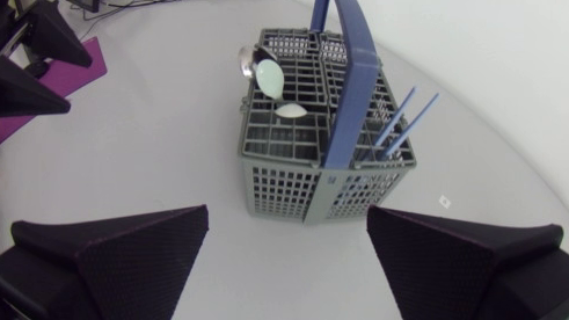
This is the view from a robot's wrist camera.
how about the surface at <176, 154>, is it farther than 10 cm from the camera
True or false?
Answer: true
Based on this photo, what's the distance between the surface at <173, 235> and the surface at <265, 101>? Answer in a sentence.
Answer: I'd say 17.5 cm.
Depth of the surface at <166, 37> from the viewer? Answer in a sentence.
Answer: It's about 52.4 cm away.
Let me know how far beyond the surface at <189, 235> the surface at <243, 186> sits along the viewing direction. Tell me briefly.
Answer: Estimated 23.2 cm.
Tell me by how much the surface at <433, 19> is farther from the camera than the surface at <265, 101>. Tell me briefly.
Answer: 19.8 cm.
